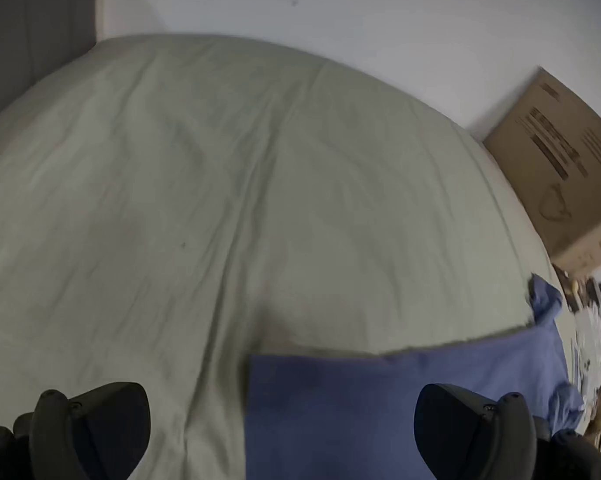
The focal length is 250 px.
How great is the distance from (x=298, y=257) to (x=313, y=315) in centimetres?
4.8

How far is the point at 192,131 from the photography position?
0.248m

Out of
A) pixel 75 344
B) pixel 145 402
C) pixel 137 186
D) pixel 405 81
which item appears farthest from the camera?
pixel 405 81

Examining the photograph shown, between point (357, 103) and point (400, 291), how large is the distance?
16.16 inches

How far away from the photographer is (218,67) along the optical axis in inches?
15.07

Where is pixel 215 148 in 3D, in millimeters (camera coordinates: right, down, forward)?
(-87, -99, 242)

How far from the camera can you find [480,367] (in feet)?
0.638

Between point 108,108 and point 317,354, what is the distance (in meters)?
0.382

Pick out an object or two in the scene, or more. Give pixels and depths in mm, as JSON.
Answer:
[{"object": "shirt", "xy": [341, 429], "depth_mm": 128}]

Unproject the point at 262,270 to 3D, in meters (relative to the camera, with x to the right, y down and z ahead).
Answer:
(-0.028, 0.022, 0.179)

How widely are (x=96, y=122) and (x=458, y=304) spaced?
48.0cm

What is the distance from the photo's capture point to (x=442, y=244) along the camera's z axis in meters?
0.280

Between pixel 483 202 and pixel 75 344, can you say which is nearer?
pixel 75 344

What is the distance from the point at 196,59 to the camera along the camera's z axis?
1.291 ft

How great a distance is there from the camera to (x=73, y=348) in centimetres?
10.0

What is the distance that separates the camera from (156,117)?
0.247 meters

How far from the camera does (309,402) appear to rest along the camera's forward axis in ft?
0.441

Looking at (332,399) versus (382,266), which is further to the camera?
(382,266)
